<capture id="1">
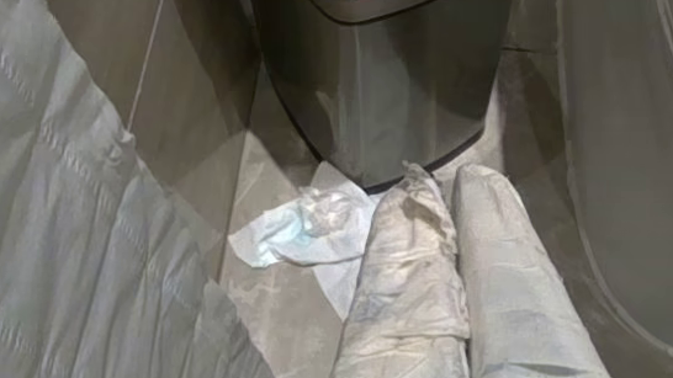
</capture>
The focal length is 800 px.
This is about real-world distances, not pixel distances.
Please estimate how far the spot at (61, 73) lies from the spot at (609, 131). 57.5 cm
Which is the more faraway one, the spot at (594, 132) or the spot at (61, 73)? the spot at (594, 132)
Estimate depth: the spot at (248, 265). 80.6 cm
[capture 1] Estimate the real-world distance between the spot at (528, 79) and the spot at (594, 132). 16.6 cm
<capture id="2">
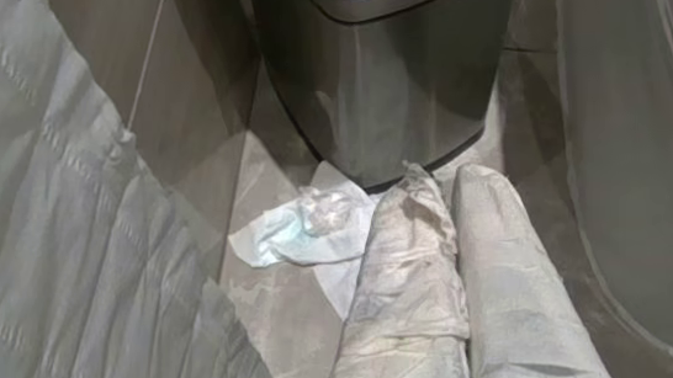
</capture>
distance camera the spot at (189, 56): 66.4 cm
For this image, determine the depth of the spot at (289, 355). 76.1 cm
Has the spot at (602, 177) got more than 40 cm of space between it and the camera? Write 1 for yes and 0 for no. 1
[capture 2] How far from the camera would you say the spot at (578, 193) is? 82.3 cm
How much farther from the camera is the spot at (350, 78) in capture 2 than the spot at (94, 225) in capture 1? 39.3 cm
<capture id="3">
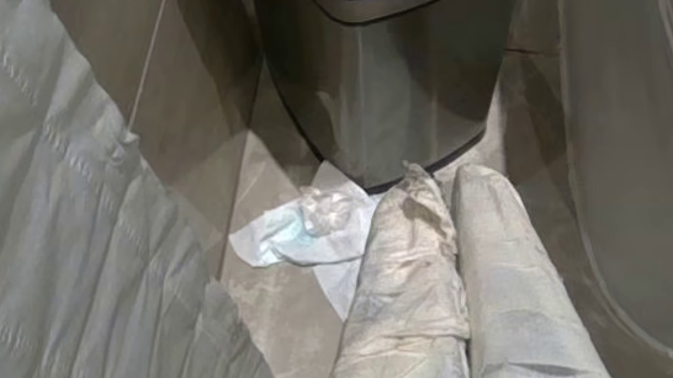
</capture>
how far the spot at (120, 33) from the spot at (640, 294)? 50.4 cm
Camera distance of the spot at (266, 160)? 86.6 cm
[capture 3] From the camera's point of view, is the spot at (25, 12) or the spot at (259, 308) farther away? the spot at (259, 308)
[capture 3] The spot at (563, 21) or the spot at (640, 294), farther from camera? the spot at (563, 21)
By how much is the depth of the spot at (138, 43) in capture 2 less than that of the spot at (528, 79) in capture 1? 34.6 cm
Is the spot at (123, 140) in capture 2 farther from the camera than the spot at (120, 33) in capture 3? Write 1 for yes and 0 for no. 0
